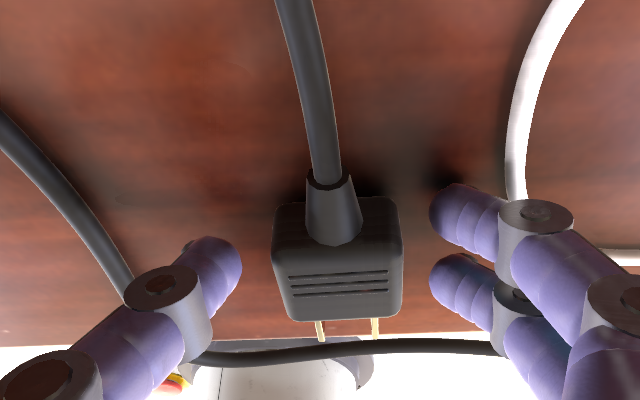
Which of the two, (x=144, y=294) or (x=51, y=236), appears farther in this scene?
(x=51, y=236)

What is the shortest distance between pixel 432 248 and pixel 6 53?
0.09 metres

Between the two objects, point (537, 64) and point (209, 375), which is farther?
point (209, 375)

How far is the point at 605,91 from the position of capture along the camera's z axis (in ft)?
0.25

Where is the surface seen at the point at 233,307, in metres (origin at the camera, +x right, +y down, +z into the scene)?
(-0.022, 0.027, 0.125)

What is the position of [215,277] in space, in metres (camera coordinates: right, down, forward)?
(-0.018, 0.014, 0.086)

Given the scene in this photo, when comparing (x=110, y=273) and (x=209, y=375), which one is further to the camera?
(x=209, y=375)

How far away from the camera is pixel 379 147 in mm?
85

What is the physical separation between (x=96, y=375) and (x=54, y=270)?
0.06 m

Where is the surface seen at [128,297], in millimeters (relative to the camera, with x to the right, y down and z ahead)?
(-31, 16, 78)

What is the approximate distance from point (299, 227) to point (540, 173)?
0.149 ft

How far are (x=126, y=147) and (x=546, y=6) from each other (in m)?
0.07

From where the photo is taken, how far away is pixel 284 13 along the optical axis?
0.06 metres

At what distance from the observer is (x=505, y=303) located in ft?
0.26

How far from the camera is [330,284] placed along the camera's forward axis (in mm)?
89

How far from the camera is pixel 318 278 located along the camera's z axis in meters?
0.09

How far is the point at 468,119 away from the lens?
0.266ft

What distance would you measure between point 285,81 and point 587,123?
0.166 feet

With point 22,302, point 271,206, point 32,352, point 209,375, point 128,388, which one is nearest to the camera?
point 128,388

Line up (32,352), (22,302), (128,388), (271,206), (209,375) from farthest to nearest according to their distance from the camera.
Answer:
(32,352), (209,375), (22,302), (271,206), (128,388)

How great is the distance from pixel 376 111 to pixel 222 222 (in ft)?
0.13

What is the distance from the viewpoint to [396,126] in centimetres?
8.2

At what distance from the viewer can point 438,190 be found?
0.09 m
